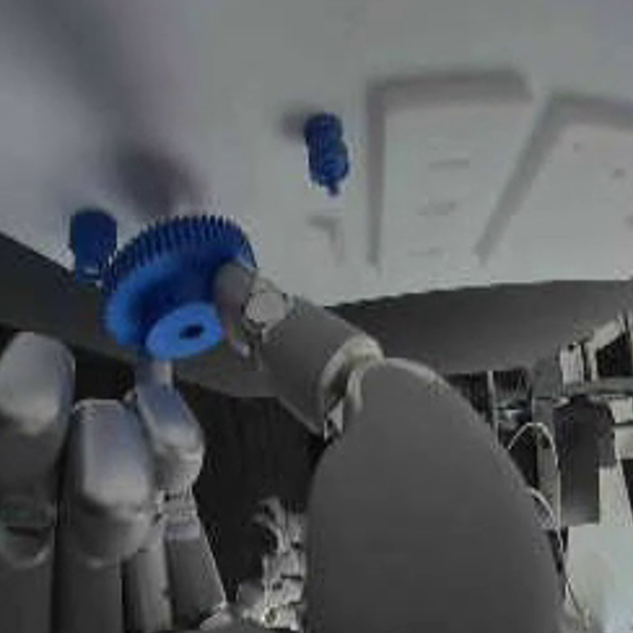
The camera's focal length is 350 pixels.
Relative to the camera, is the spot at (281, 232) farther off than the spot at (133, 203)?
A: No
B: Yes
B
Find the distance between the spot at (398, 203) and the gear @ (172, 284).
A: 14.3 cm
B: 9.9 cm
B
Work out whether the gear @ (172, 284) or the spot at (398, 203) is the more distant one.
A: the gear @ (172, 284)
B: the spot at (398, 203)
B
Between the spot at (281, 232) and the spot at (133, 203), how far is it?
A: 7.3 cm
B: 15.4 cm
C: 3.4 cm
A
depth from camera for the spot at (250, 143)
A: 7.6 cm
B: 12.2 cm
B
